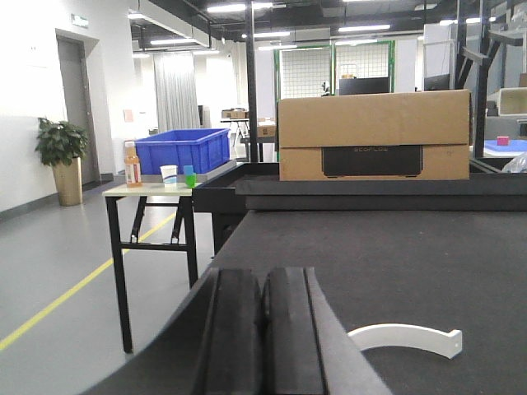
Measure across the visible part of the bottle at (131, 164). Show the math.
Actual size ~ 21.2 cm
Edge pixels: (129, 140), (134, 186)
Apparent size = sqrt((134 - 129)**2 + (186 - 140)**2) = 46 px
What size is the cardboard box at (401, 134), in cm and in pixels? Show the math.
Actual size ~ 48.3 cm
Edge pixels: (280, 136), (469, 134)
Apparent size = sqrt((469 - 280)**2 + (136 - 134)**2) = 189 px
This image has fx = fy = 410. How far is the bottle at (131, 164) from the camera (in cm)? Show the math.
Depth = focal length * actual size / apparent size = 410 * 21.2 / 46 = 189.0 cm
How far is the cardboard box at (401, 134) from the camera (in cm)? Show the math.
Depth = focal length * actual size / apparent size = 410 * 48.3 / 189 = 104.8 cm
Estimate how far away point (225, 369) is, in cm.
7.4
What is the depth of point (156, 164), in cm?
198.3
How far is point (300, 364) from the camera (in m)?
0.075
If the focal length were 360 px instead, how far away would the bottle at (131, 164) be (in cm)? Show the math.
Depth = focal length * actual size / apparent size = 360 * 21.2 / 46 = 165.9 cm
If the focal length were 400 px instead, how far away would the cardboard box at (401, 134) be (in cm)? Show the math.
Depth = focal length * actual size / apparent size = 400 * 48.3 / 189 = 102.2 cm
